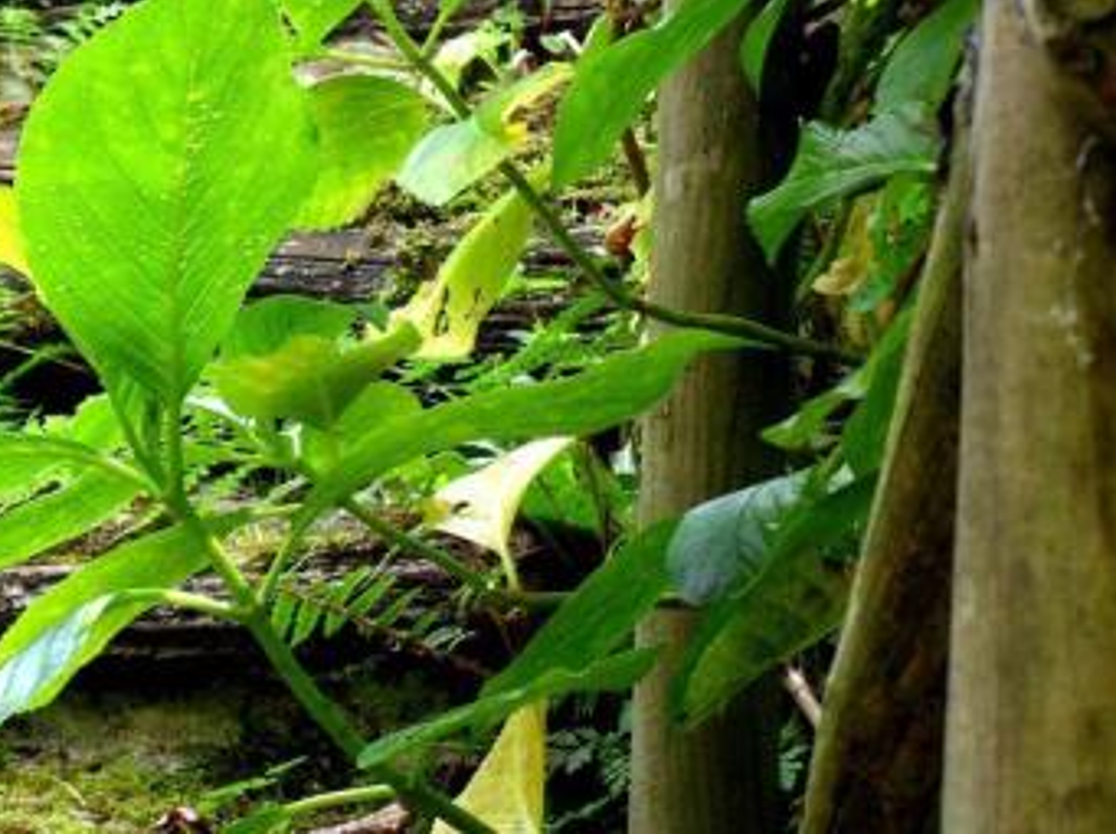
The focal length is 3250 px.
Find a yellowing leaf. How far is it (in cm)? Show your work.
Location: (492, 498)
Endpoints: (453, 534), (567, 439)
Size in the image = √((567 - 453)² + (534 - 439)²) = 148 px
Real size ≈ 6.8 cm
Distance = focal length · real size / size in the image = 3250 · 6.8 / 148 = 149.3 cm
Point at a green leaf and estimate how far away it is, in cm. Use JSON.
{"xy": [165, 174], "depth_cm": 108.8}
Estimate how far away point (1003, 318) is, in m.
0.96
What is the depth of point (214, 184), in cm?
109.1
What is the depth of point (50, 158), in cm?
109.1
